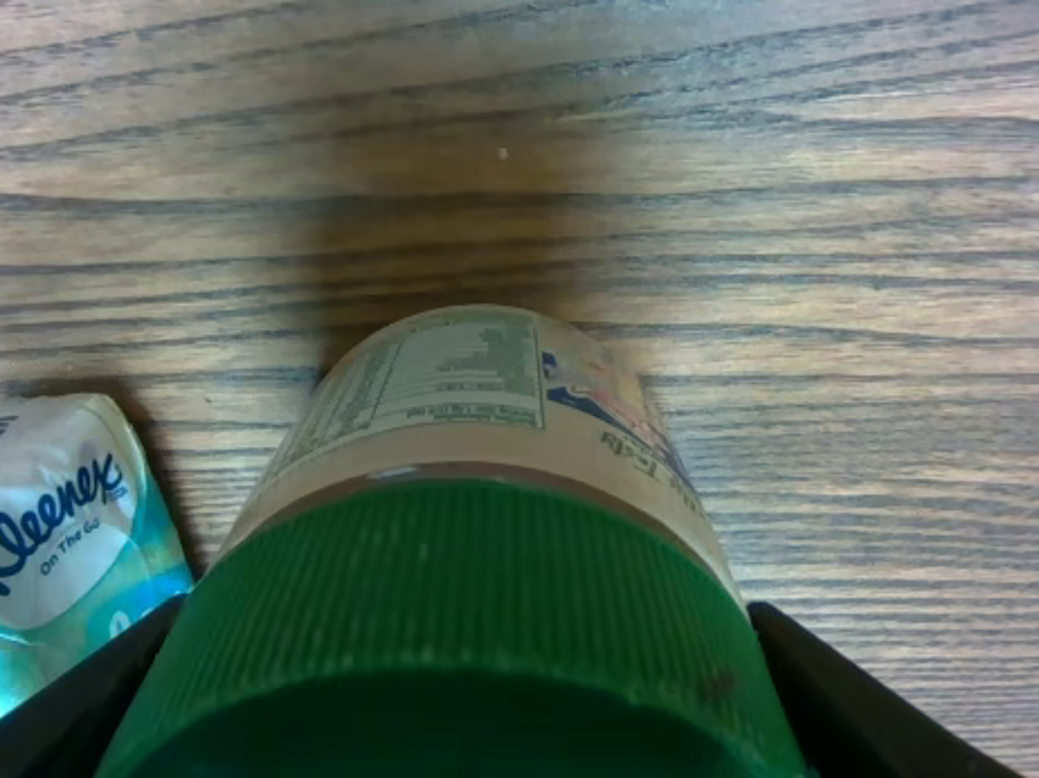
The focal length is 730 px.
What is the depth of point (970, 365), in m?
0.129
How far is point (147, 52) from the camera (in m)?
0.113
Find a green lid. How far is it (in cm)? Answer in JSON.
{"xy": [459, 628], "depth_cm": 5.8}
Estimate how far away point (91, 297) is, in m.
0.127
